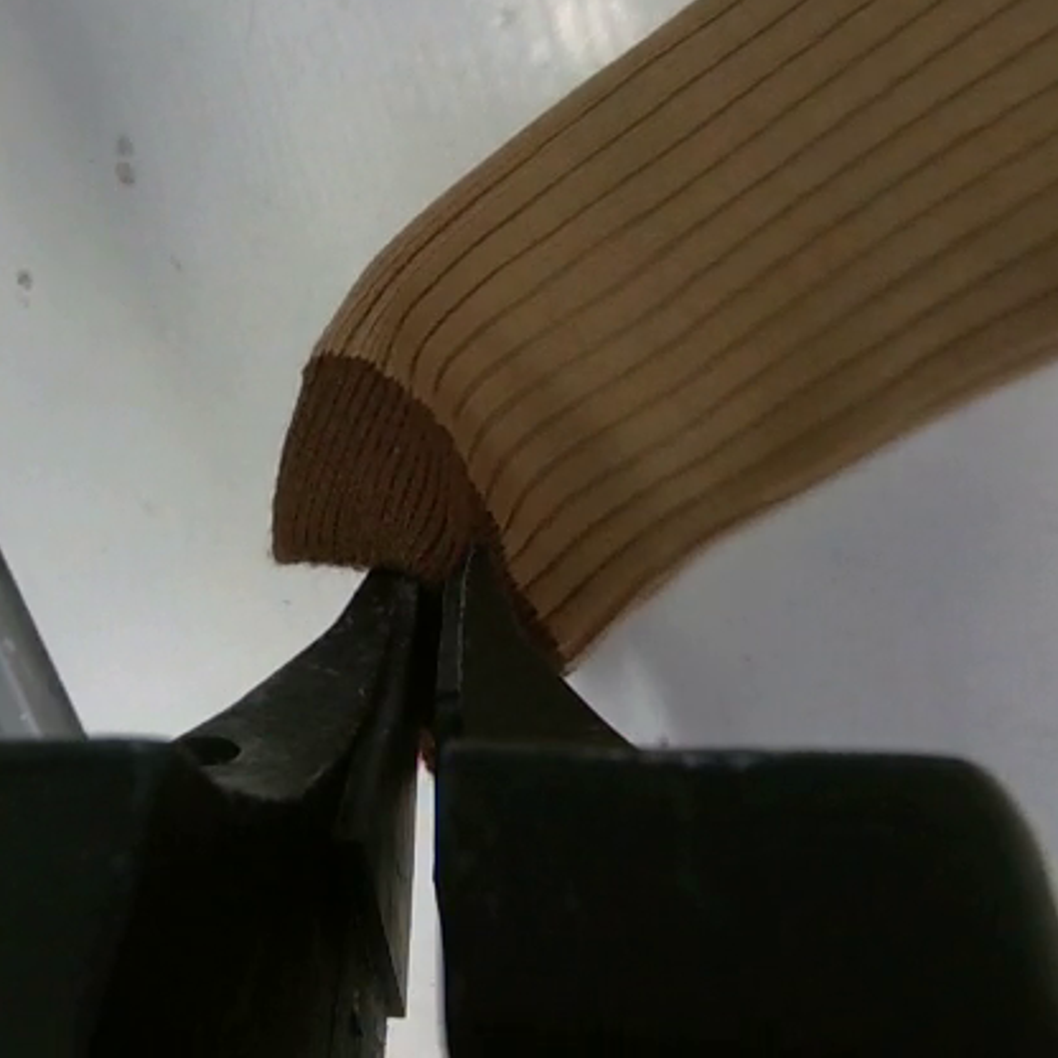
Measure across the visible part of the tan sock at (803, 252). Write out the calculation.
Physical span: about 6.8 cm
Endpoints: (671, 20), (905, 431)
Span in pixels = sqrt((905 - 671)^2 + (431 - 20)^2) = 473 px
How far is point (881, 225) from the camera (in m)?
0.135
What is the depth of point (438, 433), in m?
0.136
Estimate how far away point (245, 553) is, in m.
0.214
